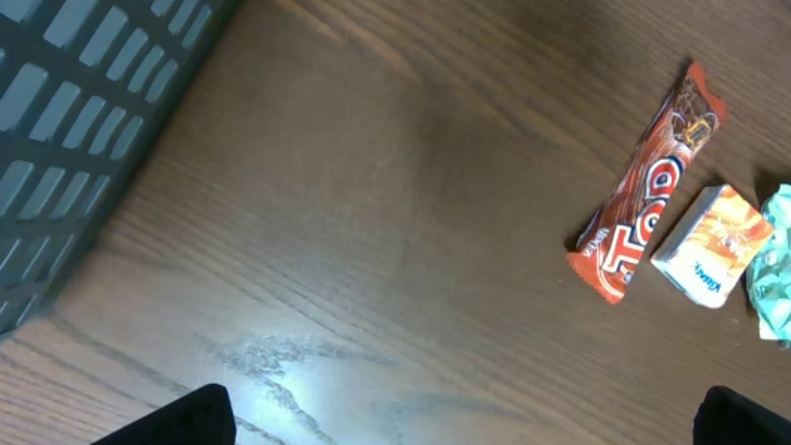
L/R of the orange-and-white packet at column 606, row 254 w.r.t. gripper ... Right.
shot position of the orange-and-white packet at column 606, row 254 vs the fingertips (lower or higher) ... Higher.
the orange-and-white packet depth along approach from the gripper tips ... 0.223 m.
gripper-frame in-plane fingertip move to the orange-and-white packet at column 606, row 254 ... 0.098 m right, then 0.081 m down.
